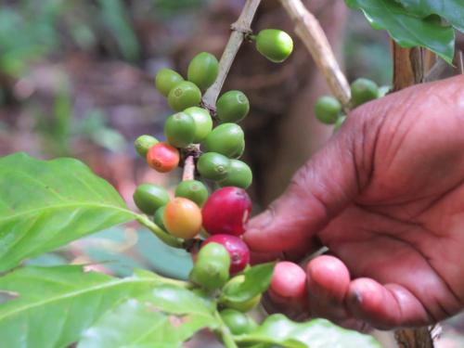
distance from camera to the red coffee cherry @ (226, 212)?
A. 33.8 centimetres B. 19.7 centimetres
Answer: A
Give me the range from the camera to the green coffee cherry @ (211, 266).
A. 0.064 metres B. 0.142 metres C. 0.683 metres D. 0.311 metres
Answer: D
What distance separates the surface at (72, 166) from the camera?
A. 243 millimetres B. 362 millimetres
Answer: B
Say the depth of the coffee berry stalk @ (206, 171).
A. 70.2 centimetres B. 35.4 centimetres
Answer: B
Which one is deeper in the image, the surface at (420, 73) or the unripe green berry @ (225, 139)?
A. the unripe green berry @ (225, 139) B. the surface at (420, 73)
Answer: B
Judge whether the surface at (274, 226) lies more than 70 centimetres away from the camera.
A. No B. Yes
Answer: A
